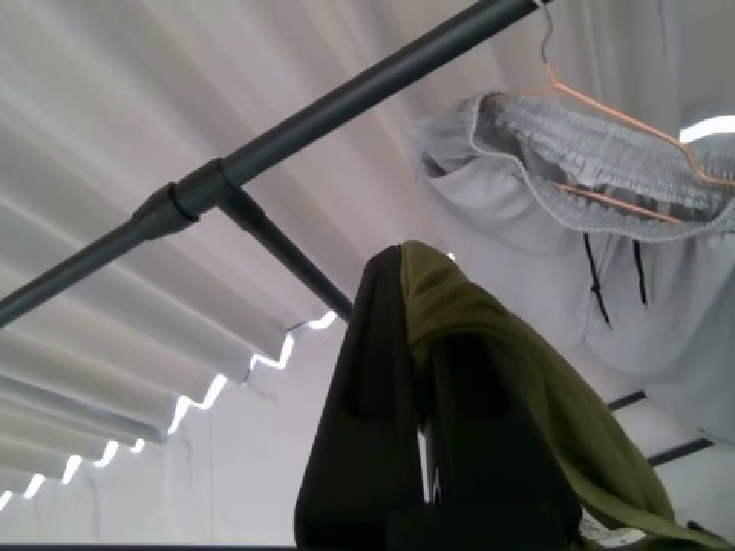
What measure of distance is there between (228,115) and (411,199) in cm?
51.8

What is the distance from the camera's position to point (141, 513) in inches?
65.33

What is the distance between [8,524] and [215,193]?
227.7 cm

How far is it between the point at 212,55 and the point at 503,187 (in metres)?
0.693

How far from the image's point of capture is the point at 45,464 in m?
1.813

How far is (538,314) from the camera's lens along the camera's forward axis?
73.7 cm

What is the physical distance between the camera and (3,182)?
1.028 meters

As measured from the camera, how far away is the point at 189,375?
1.686 meters

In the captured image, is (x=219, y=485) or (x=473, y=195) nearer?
(x=473, y=195)

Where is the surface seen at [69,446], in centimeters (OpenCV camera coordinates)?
(-107.8, 61.9, 176.4)

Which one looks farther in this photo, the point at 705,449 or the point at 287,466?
the point at 287,466

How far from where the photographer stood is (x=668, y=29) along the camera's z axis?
1.100 meters

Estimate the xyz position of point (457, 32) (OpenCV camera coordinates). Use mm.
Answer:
(62, -167, 342)

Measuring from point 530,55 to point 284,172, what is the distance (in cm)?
60.5

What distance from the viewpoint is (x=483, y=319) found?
85 millimetres

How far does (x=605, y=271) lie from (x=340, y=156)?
77.5cm

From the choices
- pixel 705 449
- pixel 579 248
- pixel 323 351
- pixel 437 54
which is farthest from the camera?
pixel 323 351

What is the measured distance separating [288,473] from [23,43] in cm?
124.8

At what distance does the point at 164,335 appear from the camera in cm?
150.6

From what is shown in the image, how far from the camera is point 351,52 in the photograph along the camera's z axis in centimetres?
99.6

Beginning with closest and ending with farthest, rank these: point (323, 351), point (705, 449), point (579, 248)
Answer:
point (579, 248)
point (705, 449)
point (323, 351)

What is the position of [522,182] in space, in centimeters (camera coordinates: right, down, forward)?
(15.1, -9.0, 48.6)

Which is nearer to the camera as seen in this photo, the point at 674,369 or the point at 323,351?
the point at 674,369
